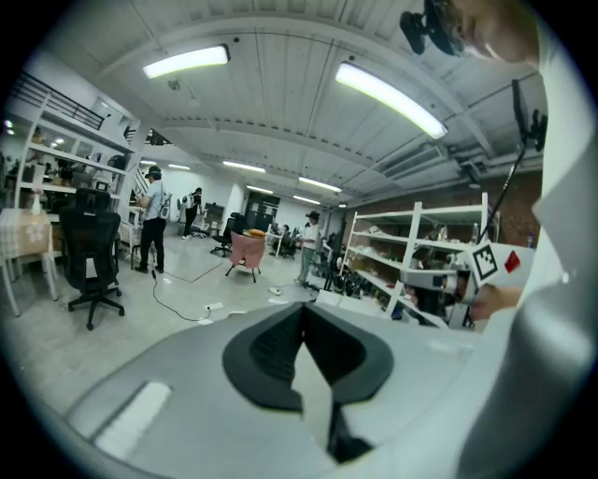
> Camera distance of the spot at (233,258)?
Around 247.2 cm.
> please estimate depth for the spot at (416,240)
Estimated at 171.4 cm.
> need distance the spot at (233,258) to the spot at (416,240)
Around 305.0 cm.
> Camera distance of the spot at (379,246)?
Estimated at 340.7 cm.
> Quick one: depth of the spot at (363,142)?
213.7 cm or so.
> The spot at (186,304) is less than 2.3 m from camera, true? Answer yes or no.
Yes
